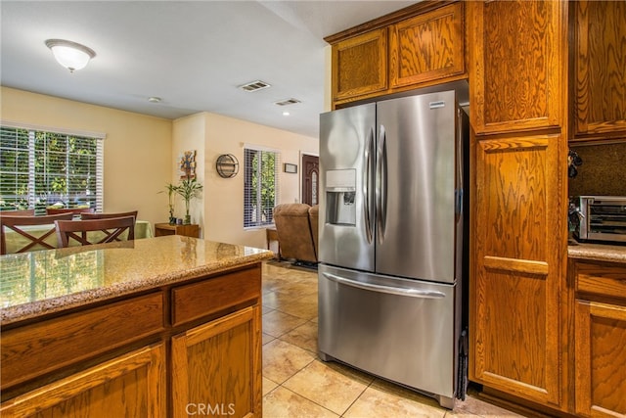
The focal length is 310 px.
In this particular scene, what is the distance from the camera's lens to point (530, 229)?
5.37ft

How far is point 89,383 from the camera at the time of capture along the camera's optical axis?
35.6 inches

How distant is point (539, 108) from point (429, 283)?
1.09m

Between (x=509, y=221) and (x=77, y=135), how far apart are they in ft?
17.4

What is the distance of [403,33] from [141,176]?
463 centimetres

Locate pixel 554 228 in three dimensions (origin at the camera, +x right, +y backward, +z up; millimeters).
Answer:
(1235, -1571, -100)

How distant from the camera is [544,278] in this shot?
1604 millimetres

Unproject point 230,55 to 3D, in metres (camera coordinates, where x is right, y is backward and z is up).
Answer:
(-0.78, -2.91, 1.46)

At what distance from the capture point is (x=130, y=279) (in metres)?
0.97

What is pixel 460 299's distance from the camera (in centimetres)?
181

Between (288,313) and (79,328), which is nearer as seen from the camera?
(79,328)

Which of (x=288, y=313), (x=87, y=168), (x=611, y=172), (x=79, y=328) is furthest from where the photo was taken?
(x=87, y=168)

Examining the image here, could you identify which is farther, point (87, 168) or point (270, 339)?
point (87, 168)

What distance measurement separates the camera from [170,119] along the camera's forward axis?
5.41 metres

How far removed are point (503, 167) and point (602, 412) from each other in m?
1.29

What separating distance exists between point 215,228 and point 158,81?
2.37 metres

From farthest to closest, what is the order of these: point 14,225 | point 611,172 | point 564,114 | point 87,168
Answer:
1. point 87,168
2. point 14,225
3. point 611,172
4. point 564,114

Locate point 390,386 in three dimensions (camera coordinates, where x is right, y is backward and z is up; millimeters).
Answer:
(496, -1958, -1130)

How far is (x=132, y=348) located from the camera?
3.29 ft

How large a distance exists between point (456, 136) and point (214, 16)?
6.32 feet

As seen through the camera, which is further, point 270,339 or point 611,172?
point 270,339

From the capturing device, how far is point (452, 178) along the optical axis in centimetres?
167

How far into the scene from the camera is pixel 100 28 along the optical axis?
2.44 meters
